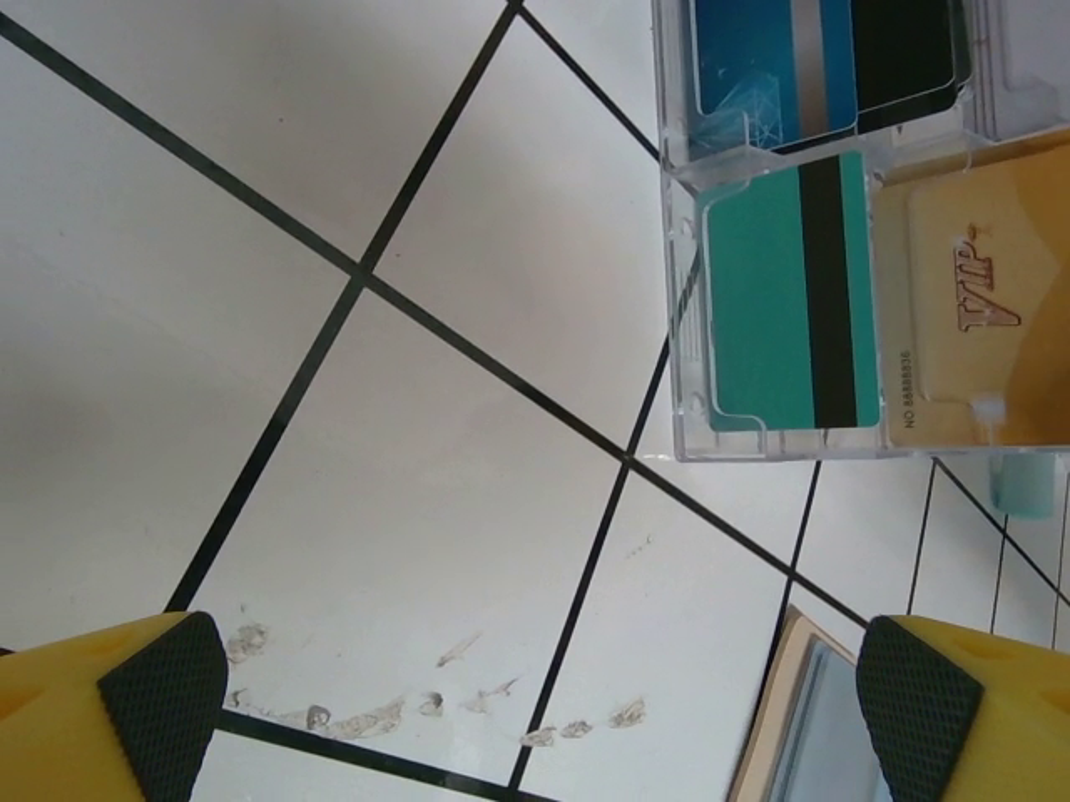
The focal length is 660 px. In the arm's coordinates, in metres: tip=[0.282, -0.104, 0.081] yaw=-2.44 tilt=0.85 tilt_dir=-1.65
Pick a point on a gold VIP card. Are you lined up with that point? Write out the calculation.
Gold VIP card: at (987, 301)
Where the gripper would land if lowered straight down: (340, 579)
Gap right in the picture: about 0.171 m
Gap up in the picture: about 0.077 m
Picture right, in the arm's axes = (cos(yaw), sin(yaw)) = (cos(-2.44), sin(-2.44)) = (-0.764, -0.645)
Picture up, in the arm's axes = (-sin(yaw), cos(yaw)) = (0.645, -0.764)
Move = gap right * picture right + gap up * picture up = 0.171 * (-0.764, -0.645) + 0.077 * (0.645, -0.764) = (-0.081, -0.169) m
New position = tip + move = (0.282, -0.104) + (-0.081, -0.169) = (0.201, -0.273) m
Distance to move = sqrt((-0.081)^2 + (-0.169)^2) = 0.187 m
Lined up (within 0.02 m)? 0.187 >= 0.02, so no
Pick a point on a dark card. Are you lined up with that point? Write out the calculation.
Dark card: at (913, 50)
Where the gripper would land if lowered straight down: (340, 579)
Gap right in the picture: about 0.143 m
Gap up in the picture: about 0.150 m
Picture right, in the arm's axes = (cos(yaw), sin(yaw)) = (cos(-2.44), sin(-2.44)) = (-0.764, -0.645)
Picture up, in the arm's axes = (-sin(yaw), cos(yaw)) = (0.645, -0.764)
Move = gap right * picture right + gap up * picture up = 0.143 * (-0.764, -0.645) + 0.150 * (0.645, -0.764) = (-0.013, -0.207) m
New position = tip + move = (0.282, -0.104) + (-0.013, -0.207) = (0.269, -0.311) m
Distance to move = sqrt((-0.013)^2 + (-0.207)^2) = 0.207 m
Lined up (within 0.02 m)? 0.207 >= 0.02, so no
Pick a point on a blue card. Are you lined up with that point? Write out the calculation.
Blue card: at (753, 69)
Where the gripper would land if lowered straight down: (340, 579)
Gap right in the picture: about 0.124 m
Gap up in the picture: about 0.159 m
Picture right, in the arm's axes = (cos(yaw), sin(yaw)) = (cos(-2.44), sin(-2.44)) = (-0.764, -0.645)
Picture up, in the arm's axes = (-sin(yaw), cos(yaw)) = (0.645, -0.764)
Move = gap right * picture right + gap up * picture up = 0.124 * (-0.764, -0.645) + 0.159 * (0.645, -0.764) = (0.008, -0.201) m
New position = tip + move = (0.282, -0.104) + (0.008, -0.201) = (0.290, -0.305) m
Distance to move = sqrt(0.008^2 + (-0.201)^2) = 0.201 m
Lined up (within 0.02 m)? 0.201 >= 0.02, so no
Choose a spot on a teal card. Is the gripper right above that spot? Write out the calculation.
Teal card: at (784, 301)
Where the gripper would land if lowered straight down: (340, 579)
Gap right in the picture: about 0.131 m
Gap up in the picture: about 0.079 m
Picture right, in the arm's axes = (cos(yaw), sin(yaw)) = (cos(-2.44), sin(-2.44)) = (-0.764, -0.645)
Picture up, in the arm's axes = (-sin(yaw), cos(yaw)) = (0.645, -0.764)
Move = gap right * picture right + gap up * picture up = 0.131 * (-0.764, -0.645) + 0.079 * (0.645, -0.764) = (-0.049, -0.145) m
New position = tip + move = (0.282, -0.104) + (-0.049, -0.145) = (0.233, -0.249) m
Distance to move = sqrt((-0.049)^2 + (-0.145)^2) = 0.153 m
Lined up (within 0.02 m)? 0.153 >= 0.02, so no
